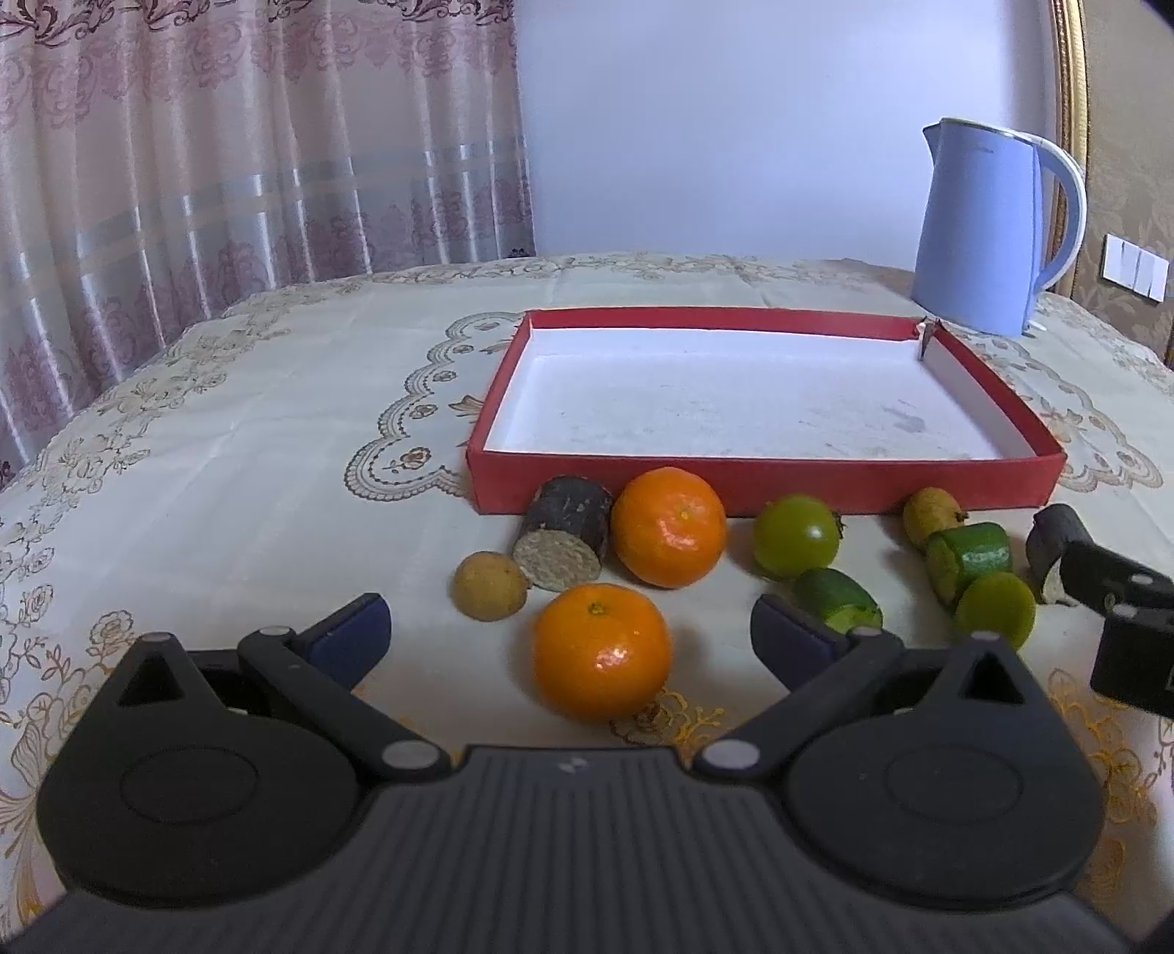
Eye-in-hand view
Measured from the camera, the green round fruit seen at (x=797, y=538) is 191 mm away.
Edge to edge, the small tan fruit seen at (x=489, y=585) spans 27 mm.
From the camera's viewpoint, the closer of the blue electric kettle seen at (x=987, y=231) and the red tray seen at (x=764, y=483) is the red tray.
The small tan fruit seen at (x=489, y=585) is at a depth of 185 mm.
